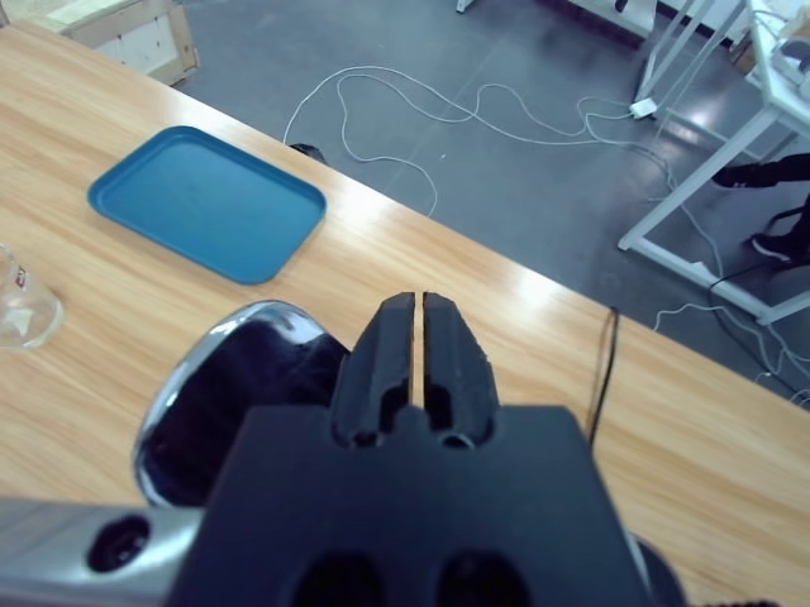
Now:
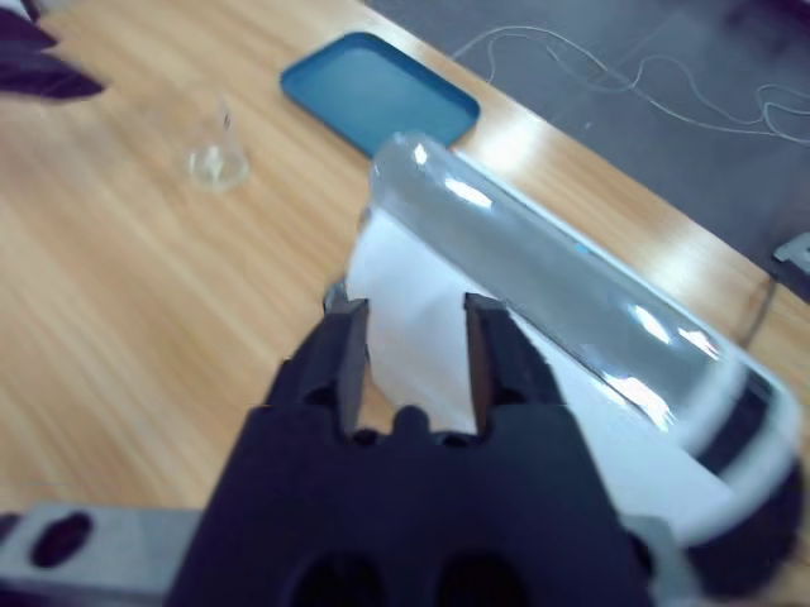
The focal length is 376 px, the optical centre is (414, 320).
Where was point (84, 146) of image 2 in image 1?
out of view
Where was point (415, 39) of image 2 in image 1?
[243, 126]
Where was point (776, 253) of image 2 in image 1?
[619, 244]
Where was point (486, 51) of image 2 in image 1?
[335, 92]
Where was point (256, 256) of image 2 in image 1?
[89, 421]
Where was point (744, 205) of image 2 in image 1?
[585, 207]
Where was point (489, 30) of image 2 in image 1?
[334, 73]
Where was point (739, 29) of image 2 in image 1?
[554, 50]
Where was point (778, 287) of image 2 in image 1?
[620, 319]
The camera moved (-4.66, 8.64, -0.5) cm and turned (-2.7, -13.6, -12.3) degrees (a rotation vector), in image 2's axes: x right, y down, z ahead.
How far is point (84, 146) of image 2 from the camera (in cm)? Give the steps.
Match in image 1: out of view, so can't triangulate
Estimated depth ≈ 42.9 cm
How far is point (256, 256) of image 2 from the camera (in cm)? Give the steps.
Match in image 1: (89, 421)
Lens distortion: small
Without the rotation = (89, 421) rotated by (2.7, 13.6, 12.3) degrees = (212, 337)
Parallax in y = 337 − 256 = 81 px
Pixels from centre = 337 − 320 = 17 px
Depth = (focal length × move down − pixels from centre × move ahead) / parallax = (376 × 8.64 − 17 × (-0.5)) / 81 = (3248.64 − (-8.5)) / 81 = 3257.14 / 81 = 40.2 cm
